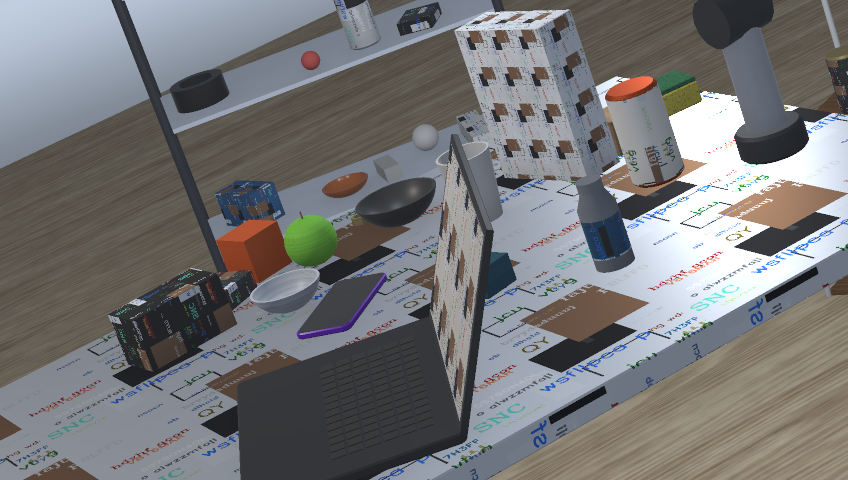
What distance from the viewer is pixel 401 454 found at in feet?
8.254

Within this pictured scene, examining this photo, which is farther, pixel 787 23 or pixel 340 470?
pixel 787 23

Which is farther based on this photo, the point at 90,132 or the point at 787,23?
the point at 90,132

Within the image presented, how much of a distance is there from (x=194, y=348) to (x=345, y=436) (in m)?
0.485

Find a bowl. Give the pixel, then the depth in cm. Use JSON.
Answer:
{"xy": [397, 202], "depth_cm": 326.5}

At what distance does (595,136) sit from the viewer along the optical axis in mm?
3127

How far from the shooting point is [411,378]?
2.688 metres

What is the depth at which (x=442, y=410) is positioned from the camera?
2.582 m

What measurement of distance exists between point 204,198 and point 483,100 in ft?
11.407

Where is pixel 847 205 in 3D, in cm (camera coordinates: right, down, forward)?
(46.8, -3.8, 276.6)

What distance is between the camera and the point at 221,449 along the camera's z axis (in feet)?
8.911

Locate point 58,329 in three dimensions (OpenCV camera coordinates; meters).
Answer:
(-0.877, 0.215, 6.010)

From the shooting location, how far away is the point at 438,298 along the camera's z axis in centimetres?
277.0

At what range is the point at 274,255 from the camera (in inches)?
126.02

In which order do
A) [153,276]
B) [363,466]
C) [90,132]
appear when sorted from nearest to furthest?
[363,466], [153,276], [90,132]

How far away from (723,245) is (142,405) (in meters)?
0.701

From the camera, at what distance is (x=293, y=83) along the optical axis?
16.517 ft

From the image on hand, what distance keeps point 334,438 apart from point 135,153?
4.747m
